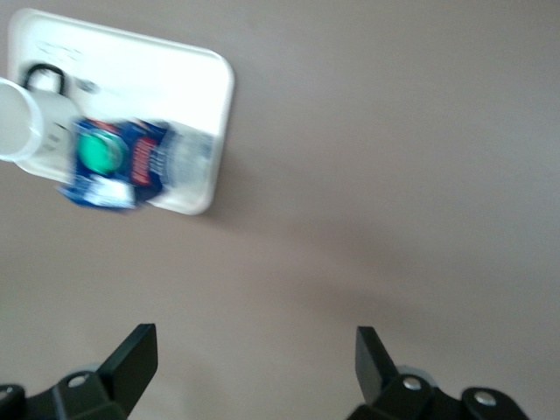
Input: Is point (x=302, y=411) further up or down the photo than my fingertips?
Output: Down
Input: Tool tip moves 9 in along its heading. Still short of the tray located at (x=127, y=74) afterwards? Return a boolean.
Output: True
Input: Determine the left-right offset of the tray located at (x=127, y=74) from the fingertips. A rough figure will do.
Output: 0.20 m to the left
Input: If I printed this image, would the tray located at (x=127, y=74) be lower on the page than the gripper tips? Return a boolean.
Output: False
